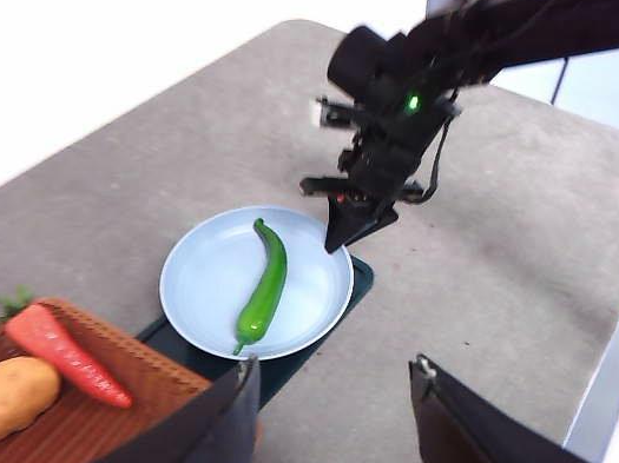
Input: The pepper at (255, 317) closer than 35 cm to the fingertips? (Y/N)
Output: N
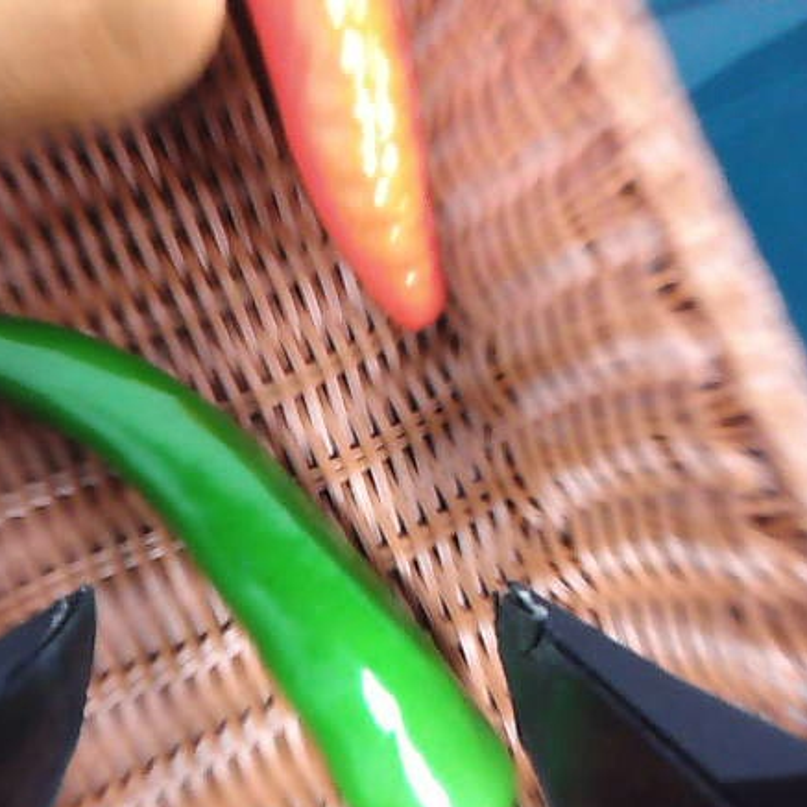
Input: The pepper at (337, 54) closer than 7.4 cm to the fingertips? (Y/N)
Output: N
